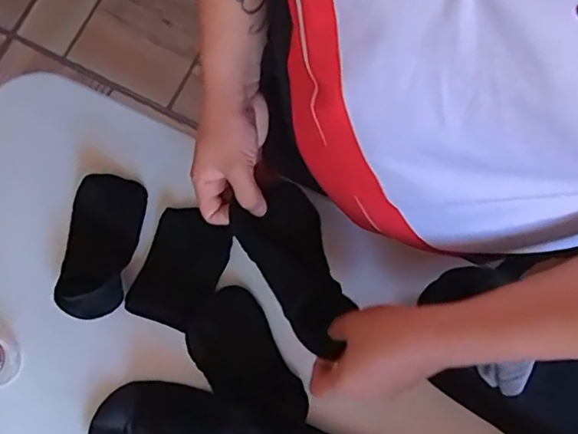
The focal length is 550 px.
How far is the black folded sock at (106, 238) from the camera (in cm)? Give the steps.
Edge pixels: (117, 176), (82, 319)
Physical size ≈ 14.5 cm
Size in the image = √((117 - 82)² + (319 - 176)²) = 147 px
Depth = focal length × physical size / size in the image = 550 × 14.5 / 147 = 54.3 cm
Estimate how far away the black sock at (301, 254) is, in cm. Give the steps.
Edge pixels: (232, 199), (333, 360)
Physical size ≈ 16.5 cm
Size in the image = √((333 - 232)² + (360 - 199)²) = 190 px
Depth = focal length × physical size / size in the image = 550 × 16.5 / 190 = 47.8 cm
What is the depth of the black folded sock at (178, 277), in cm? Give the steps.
Edge pixels: (196, 208), (148, 318)
Physical size ≈ 12.0 cm
Size in the image = √((196 - 148)² + (318 - 208)²) = 120 px
Depth = focal length × physical size / size in the image = 550 × 12.0 / 120 = 55.0 cm
